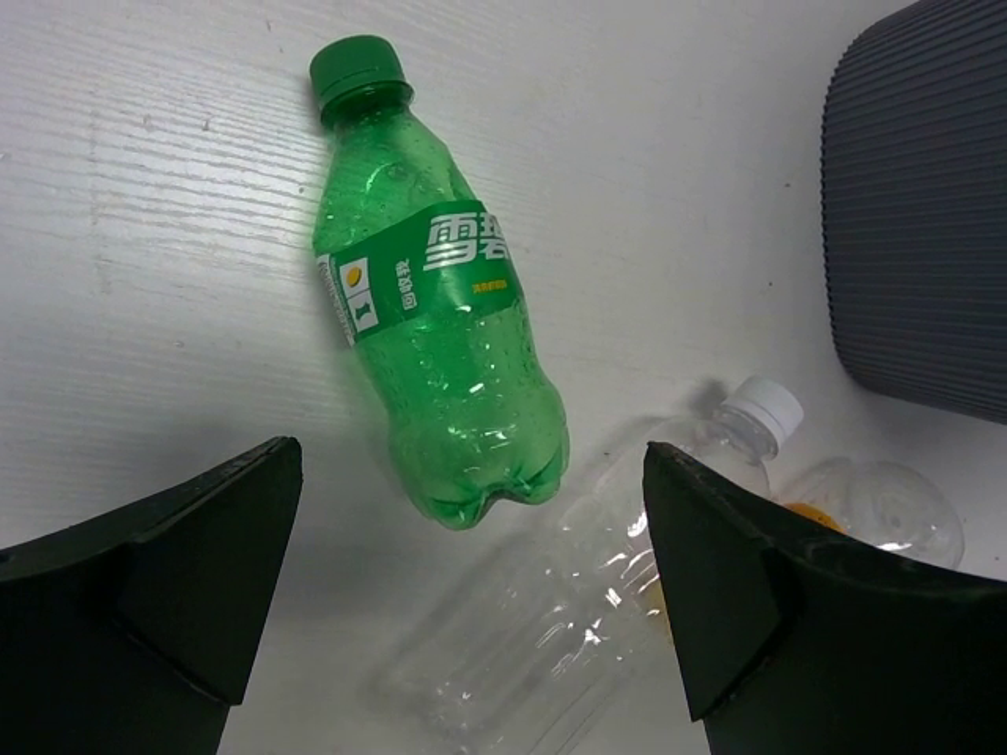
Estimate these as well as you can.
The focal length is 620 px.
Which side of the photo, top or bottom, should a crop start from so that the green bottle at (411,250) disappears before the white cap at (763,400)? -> Top
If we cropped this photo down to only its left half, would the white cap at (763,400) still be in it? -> No
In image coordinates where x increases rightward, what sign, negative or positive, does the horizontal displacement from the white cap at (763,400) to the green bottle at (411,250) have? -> Negative
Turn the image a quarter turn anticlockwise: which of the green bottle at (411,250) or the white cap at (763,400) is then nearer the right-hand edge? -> The white cap
